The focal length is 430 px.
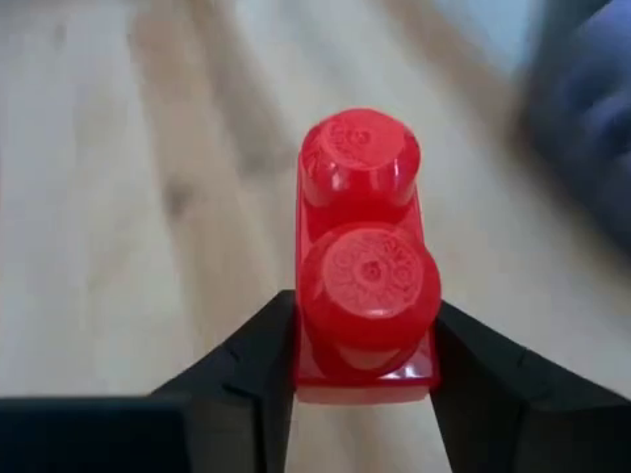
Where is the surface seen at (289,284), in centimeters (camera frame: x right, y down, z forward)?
(-1.2, 2.2, 19.3)

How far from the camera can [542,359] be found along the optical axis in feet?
0.229

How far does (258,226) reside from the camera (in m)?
0.211

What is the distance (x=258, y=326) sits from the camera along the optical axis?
0.084 meters

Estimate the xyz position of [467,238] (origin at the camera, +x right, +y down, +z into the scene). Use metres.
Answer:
(0.071, 0.001, 0.199)

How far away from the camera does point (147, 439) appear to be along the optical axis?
1.40 inches

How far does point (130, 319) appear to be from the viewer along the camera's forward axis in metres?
0.190

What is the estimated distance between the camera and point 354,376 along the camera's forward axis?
0.084m

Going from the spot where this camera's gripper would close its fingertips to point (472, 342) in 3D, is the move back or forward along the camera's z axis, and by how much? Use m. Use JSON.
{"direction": "back", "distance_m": 0.032}

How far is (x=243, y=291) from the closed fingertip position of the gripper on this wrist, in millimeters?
96

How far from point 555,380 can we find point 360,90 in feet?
0.731

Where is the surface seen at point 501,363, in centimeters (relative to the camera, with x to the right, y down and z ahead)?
(3.0, 2.1, 6.8)

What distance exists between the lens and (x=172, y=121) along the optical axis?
0.254 m

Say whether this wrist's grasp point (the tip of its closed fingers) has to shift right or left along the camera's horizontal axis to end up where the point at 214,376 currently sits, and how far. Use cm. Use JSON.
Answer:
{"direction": "left", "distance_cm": 2.7}

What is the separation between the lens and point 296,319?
0.091 m

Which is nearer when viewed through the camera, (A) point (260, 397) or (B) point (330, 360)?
(A) point (260, 397)

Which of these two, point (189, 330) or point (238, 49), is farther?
point (238, 49)

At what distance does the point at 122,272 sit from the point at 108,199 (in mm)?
48

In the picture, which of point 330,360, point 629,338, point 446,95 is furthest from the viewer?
point 446,95

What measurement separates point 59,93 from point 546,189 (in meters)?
0.295

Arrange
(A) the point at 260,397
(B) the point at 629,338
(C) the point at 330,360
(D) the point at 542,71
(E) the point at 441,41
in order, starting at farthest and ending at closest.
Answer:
1. (E) the point at 441,41
2. (D) the point at 542,71
3. (B) the point at 629,338
4. (C) the point at 330,360
5. (A) the point at 260,397

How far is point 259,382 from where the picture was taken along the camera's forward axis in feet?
0.207

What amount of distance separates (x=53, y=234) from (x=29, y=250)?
1.3 centimetres

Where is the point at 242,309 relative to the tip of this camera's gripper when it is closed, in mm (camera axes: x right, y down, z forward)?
(-44, 13, 80)

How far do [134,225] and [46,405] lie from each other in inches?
7.69

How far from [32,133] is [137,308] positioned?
0.480 feet

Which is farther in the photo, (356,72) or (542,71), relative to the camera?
(356,72)
